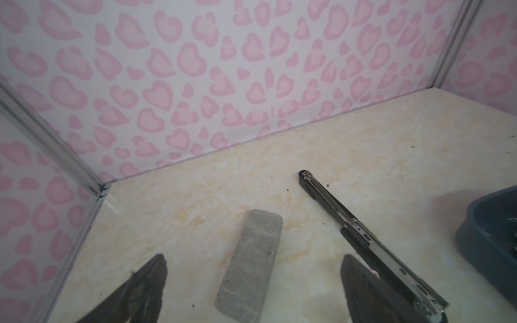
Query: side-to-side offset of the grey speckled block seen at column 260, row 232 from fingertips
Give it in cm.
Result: 1.8 cm right
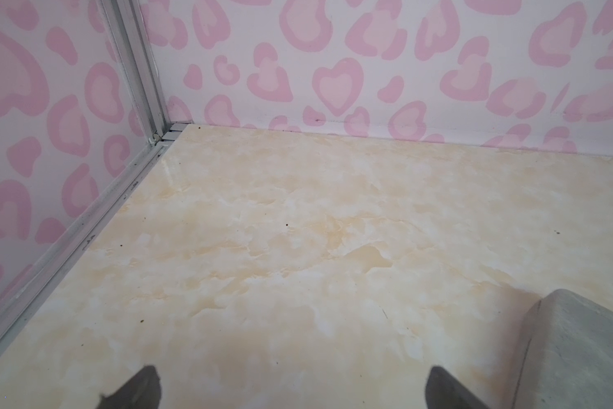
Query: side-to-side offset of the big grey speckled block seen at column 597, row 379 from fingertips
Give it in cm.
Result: 17.5 cm right
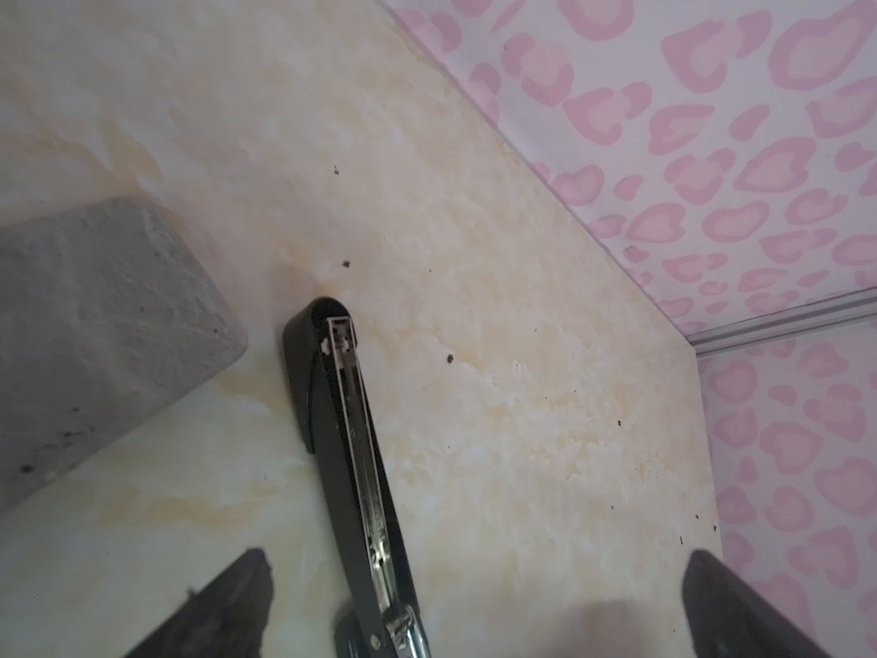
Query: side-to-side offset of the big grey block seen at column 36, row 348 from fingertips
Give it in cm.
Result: 12.5 cm left
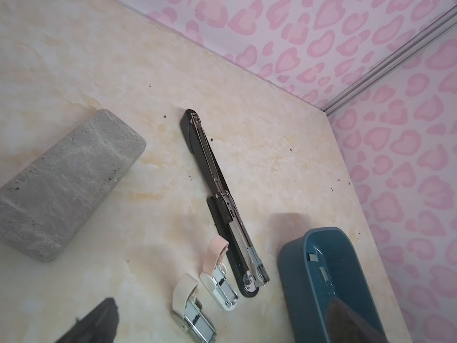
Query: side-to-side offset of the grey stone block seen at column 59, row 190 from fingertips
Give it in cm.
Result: 15.0 cm left
